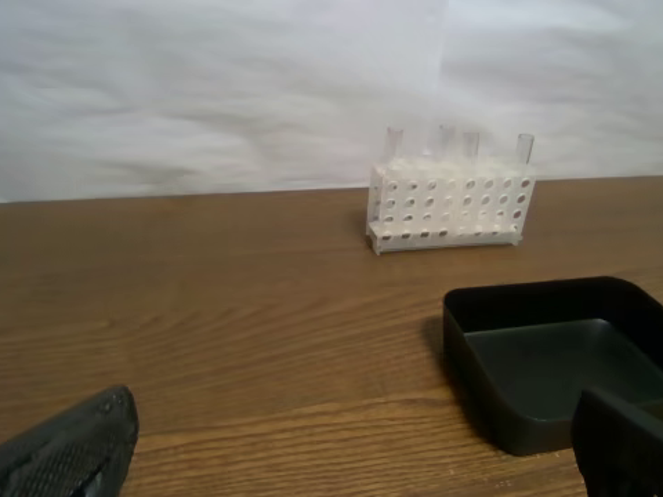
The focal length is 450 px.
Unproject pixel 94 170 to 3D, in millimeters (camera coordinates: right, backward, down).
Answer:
(-295, -571, -98)

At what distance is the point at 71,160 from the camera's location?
0.56m

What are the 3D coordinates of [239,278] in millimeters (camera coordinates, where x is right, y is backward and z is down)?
(-89, -443, 29)

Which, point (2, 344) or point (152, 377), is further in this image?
point (2, 344)

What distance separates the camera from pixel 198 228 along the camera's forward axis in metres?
0.53

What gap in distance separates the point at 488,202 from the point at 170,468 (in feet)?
1.29

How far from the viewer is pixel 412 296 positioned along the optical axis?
0.43m

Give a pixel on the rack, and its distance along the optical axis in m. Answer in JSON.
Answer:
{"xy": [450, 207], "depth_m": 0.483}

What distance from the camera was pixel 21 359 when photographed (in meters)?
0.34

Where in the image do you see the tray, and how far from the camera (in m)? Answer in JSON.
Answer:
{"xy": [587, 362], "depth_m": 0.350}

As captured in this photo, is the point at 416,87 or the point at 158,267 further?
the point at 416,87

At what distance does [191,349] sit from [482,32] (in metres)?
0.53

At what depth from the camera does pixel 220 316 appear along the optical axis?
0.39 metres

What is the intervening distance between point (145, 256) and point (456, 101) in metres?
0.45

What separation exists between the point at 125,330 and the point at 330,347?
6.63 inches

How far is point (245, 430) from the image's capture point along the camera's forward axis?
0.29 m

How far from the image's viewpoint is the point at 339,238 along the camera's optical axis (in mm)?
519

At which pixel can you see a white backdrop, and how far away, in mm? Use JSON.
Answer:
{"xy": [195, 83], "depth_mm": 543}

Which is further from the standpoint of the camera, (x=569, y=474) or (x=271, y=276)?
(x=271, y=276)

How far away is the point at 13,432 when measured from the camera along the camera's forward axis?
0.943 feet
